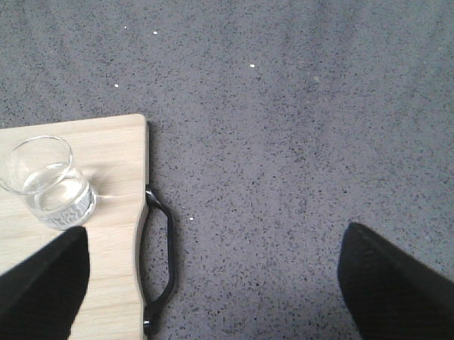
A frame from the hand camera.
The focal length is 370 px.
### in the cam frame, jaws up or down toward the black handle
down

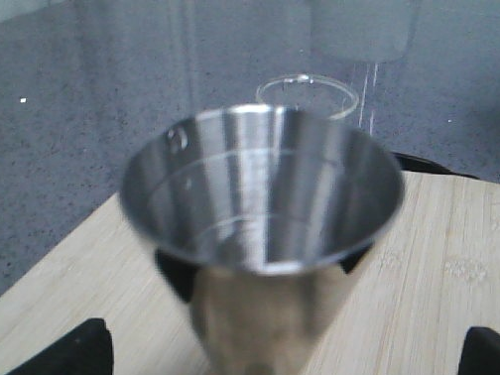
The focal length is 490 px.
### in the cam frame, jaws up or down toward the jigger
up

